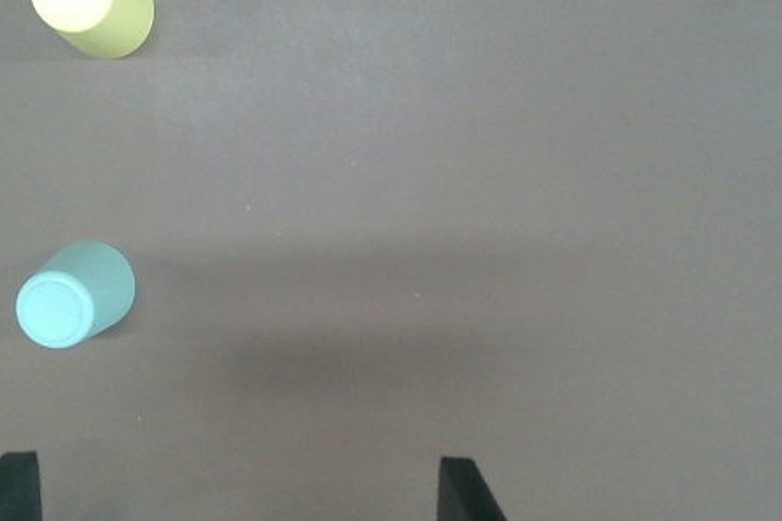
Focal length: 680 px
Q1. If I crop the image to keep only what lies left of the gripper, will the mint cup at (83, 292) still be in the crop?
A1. yes

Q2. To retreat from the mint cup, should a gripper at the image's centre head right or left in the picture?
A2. right

